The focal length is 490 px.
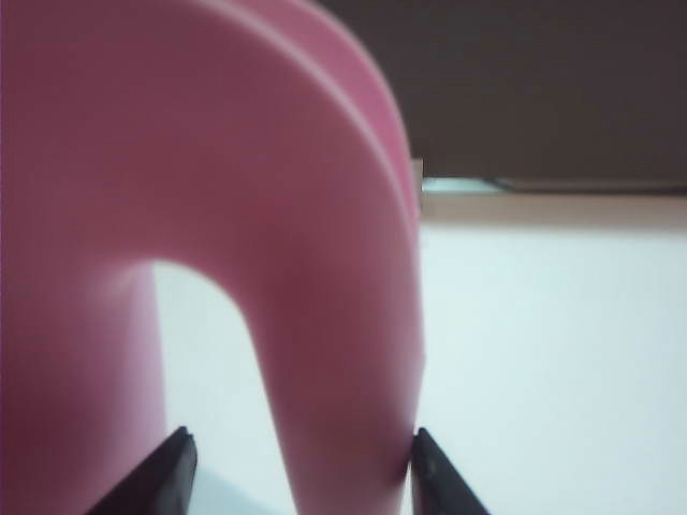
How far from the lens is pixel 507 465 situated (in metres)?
0.25

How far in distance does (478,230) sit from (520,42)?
0.20 metres

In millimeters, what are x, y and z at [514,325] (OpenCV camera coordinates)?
(123, 52, 365)

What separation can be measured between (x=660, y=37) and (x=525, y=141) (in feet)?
0.53

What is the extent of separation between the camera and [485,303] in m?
0.39

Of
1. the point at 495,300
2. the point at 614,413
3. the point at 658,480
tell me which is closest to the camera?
the point at 658,480

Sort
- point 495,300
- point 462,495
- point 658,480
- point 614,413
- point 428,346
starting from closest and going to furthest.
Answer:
point 462,495 → point 658,480 → point 614,413 → point 428,346 → point 495,300

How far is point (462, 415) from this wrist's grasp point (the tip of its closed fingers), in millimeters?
211

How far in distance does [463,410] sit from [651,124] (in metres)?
0.43

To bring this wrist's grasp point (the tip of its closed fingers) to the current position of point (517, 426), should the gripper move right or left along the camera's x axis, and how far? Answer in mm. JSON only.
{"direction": "right", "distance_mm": 104}

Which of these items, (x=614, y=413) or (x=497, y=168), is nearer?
(x=614, y=413)

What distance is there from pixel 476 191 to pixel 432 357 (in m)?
0.35

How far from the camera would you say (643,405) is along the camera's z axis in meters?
0.29

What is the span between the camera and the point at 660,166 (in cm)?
56.0

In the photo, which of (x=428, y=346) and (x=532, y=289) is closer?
(x=428, y=346)

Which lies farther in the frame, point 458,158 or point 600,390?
point 458,158

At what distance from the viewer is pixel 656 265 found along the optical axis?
0.44 m

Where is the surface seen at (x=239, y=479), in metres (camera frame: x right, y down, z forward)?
(-0.056, 0.115, 0.252)

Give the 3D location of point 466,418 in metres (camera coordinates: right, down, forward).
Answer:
(0.067, 0.094, 0.283)

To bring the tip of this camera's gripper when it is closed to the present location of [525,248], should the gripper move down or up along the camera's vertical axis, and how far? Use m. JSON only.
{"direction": "up", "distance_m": 0.045}

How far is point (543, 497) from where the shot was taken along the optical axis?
0.24m

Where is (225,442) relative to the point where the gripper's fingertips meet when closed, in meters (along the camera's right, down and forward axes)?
(-0.060, 0.067, 0.178)

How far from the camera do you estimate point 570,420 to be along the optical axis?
0.28 m

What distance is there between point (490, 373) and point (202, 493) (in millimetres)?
184

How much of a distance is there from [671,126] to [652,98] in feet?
0.13

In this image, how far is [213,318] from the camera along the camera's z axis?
388mm

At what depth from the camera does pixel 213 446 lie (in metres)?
0.27
